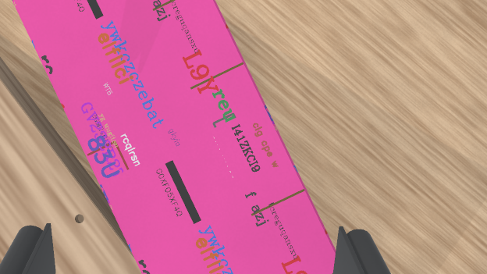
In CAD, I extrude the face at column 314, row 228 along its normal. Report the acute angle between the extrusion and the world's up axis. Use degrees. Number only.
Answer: 0
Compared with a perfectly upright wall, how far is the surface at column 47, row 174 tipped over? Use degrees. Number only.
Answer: 90
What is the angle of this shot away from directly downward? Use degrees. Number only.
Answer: 6
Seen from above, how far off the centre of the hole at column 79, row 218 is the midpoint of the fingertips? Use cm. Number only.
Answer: 5.9
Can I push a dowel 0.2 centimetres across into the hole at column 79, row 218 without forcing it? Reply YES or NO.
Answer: YES
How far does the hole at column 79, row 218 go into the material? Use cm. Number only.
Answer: 0.6
